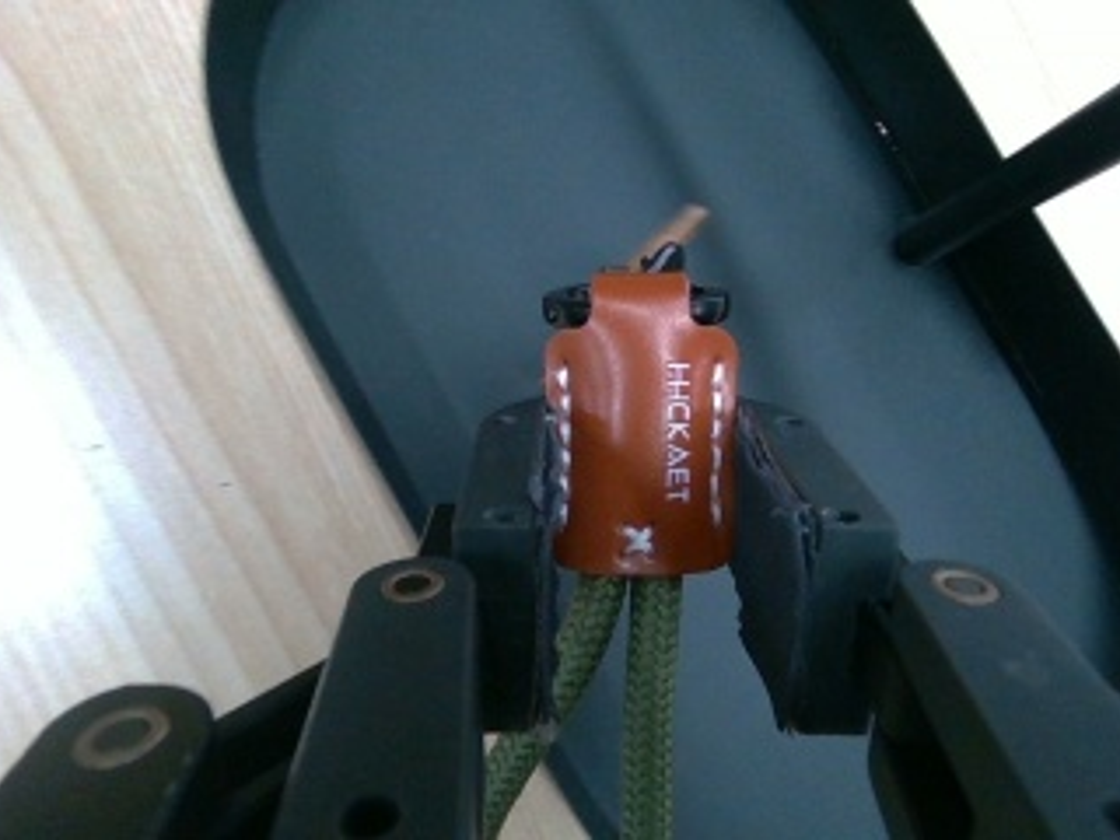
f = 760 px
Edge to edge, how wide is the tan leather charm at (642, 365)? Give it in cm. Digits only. 2.1
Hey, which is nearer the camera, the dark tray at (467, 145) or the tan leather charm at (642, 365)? tan leather charm
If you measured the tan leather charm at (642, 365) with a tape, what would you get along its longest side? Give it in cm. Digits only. 3.6
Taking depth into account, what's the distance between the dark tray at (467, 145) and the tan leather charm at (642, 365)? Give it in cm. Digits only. 12.6
